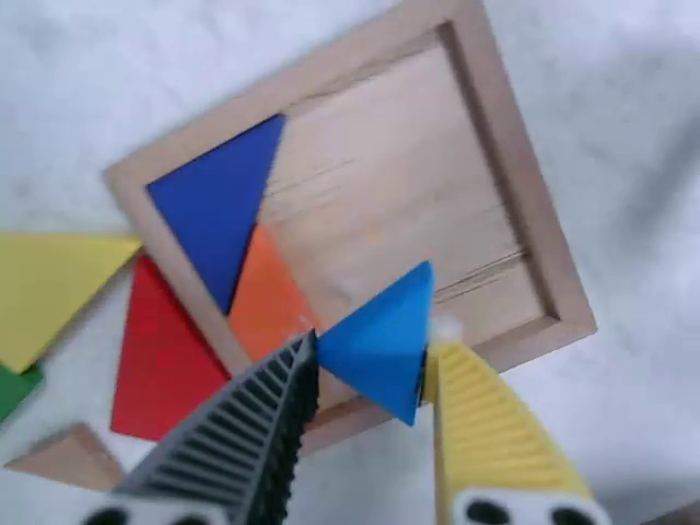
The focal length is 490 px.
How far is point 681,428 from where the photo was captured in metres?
0.190

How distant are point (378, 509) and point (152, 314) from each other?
120 mm

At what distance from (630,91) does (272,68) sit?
0.366 feet

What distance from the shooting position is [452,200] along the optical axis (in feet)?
0.540

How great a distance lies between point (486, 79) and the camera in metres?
0.152

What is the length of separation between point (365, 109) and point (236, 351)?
9.5 centimetres

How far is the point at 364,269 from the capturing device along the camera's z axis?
172mm

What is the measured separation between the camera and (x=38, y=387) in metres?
0.187

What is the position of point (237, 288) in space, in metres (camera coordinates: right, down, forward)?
(-0.038, 0.008, 0.169)

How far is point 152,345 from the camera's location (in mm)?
173

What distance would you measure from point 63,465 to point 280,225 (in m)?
0.128

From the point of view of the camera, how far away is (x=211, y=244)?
16.6 cm

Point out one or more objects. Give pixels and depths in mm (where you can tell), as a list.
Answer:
- small blue triangle [385,334]
- big blue triangle [220,201]: 162 mm
- orange triangle [268,307]: 171 mm

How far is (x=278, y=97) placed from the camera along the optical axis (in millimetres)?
154

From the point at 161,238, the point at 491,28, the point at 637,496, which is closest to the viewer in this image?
the point at 491,28

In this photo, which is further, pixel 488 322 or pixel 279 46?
pixel 488 322

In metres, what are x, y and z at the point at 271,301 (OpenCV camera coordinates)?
(-0.027, 0.013, 0.170)

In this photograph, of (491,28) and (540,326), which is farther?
(540,326)
